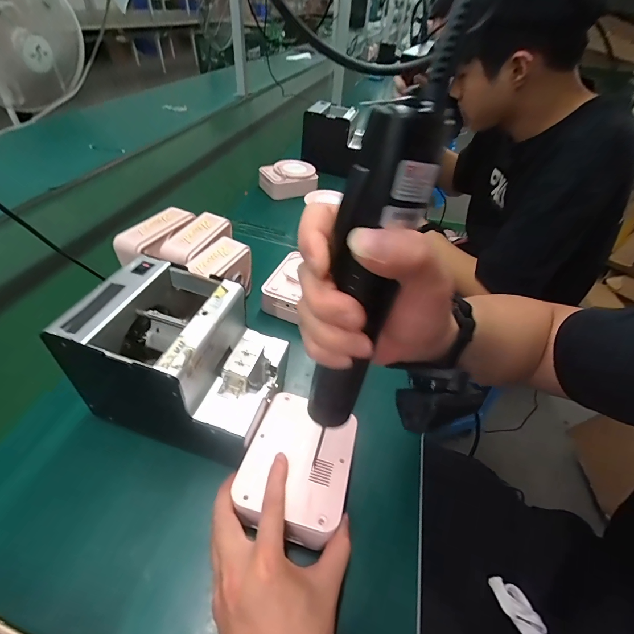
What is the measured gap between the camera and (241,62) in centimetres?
143.0

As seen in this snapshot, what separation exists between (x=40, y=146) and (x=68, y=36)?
42.1 centimetres

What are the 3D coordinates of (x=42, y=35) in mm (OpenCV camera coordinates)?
(-886, -910, 1059)

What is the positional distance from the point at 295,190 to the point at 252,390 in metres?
0.587

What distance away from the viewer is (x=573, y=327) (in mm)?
306

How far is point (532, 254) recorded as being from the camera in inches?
21.61

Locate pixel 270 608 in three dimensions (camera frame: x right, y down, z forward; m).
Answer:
(-0.031, 0.194, 0.218)

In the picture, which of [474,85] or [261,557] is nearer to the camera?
[261,557]

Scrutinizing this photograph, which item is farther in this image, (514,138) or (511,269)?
(514,138)

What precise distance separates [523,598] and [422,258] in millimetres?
408

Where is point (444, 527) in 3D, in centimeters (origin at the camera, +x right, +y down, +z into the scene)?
(17.0, 28.0, 43.7)

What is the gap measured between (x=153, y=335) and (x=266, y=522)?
199 mm

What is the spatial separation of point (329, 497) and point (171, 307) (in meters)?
0.256

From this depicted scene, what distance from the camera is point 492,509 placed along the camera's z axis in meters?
0.439

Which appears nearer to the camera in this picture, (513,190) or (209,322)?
(209,322)

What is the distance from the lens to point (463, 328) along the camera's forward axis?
0.231 m

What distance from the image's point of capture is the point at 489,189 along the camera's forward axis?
76.2cm

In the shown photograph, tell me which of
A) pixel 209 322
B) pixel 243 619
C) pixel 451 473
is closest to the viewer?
pixel 243 619

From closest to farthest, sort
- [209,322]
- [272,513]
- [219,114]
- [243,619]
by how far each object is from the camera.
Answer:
[243,619]
[272,513]
[209,322]
[219,114]

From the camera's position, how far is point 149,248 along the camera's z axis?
465 millimetres

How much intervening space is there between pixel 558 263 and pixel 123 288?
0.622m

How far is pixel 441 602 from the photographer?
39.3 centimetres

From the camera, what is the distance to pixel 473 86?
543 millimetres
